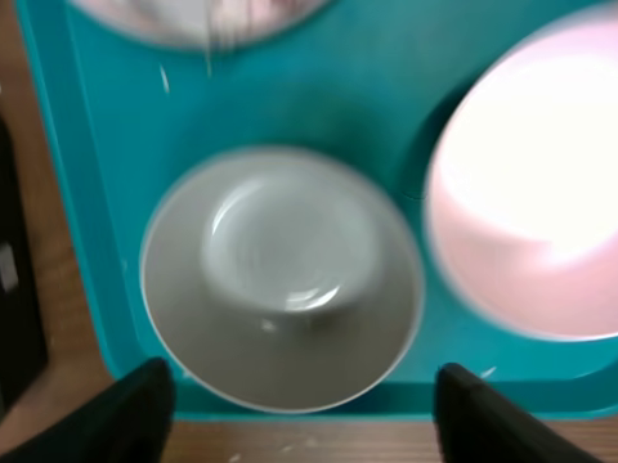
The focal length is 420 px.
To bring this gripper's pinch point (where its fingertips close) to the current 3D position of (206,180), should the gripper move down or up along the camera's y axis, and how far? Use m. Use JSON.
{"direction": "up", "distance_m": 0.057}

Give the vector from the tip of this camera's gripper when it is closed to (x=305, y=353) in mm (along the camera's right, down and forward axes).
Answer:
(0, 30, 123)

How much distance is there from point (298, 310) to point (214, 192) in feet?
0.26

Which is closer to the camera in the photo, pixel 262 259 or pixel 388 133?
pixel 388 133

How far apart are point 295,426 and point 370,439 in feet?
0.15

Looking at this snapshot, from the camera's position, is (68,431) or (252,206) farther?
(252,206)

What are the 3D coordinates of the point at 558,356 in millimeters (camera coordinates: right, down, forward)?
(134, 67, 223)

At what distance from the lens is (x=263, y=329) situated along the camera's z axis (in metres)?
0.23

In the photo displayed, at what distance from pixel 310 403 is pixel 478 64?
0.17 m

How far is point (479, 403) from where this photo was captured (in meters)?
0.07

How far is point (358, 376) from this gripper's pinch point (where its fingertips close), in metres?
0.10

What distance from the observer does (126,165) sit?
8.61 inches

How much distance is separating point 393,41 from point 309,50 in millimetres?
38

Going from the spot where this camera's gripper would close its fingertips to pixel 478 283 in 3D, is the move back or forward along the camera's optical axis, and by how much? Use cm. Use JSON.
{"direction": "forward", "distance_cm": 8.6}

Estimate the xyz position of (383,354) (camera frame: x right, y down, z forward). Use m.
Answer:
(0.033, 0.055, 0.187)

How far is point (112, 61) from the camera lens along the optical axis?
20.5cm

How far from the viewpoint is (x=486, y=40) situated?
0.18 metres

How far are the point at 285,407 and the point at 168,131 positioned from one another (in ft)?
0.48

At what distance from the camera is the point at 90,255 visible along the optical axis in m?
0.22

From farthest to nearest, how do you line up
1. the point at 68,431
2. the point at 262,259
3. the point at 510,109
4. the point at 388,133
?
the point at 262,259 → the point at 388,133 → the point at 510,109 → the point at 68,431

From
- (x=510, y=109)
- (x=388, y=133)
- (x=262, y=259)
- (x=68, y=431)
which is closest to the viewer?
(x=68, y=431)

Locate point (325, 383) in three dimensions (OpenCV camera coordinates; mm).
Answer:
(8, 73, 200)

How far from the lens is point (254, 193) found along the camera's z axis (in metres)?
0.21

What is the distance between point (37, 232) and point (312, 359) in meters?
0.17

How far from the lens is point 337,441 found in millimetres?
255

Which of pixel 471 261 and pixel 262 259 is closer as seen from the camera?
pixel 471 261

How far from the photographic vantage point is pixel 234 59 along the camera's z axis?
19.9cm
